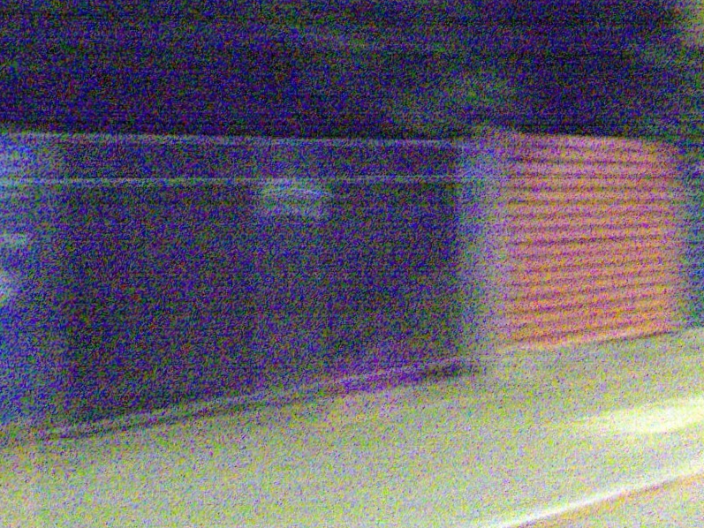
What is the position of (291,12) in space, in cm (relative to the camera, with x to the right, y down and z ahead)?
(-41, -172, 635)

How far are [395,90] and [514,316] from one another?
2090mm

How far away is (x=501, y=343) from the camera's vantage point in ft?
23.4

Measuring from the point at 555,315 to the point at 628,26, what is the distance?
9.87 ft

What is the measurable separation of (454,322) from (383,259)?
3313 mm

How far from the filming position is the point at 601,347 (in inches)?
297

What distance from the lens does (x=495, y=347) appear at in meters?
7.18

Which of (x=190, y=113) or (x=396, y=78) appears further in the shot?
(x=190, y=113)

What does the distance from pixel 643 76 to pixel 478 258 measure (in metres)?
2.77

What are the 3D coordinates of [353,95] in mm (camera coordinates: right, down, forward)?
(31, -1265, 6924)

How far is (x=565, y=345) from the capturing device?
7357 millimetres

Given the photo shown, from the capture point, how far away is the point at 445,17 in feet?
23.8

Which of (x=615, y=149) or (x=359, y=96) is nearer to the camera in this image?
(x=359, y=96)

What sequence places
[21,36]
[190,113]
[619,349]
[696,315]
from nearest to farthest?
[21,36] → [619,349] → [696,315] → [190,113]

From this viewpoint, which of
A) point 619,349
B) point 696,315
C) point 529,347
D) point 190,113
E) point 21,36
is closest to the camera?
point 21,36

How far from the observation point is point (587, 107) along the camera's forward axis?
27.3 ft

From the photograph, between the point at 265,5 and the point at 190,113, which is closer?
the point at 265,5

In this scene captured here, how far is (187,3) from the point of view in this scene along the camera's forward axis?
6754mm

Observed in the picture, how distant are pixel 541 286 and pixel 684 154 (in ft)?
7.03

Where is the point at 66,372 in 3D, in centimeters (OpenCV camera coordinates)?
(-209, 77, 719)

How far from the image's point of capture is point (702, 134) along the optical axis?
8.23 metres

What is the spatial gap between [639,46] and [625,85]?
1054 mm

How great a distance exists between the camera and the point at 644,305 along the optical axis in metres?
7.96
